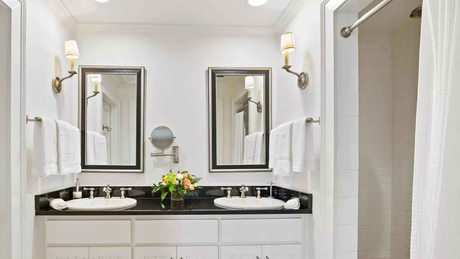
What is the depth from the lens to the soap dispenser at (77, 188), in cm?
228.9
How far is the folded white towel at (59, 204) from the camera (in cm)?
185.4
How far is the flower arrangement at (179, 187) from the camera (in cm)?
216.4
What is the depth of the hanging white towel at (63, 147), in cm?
191.1
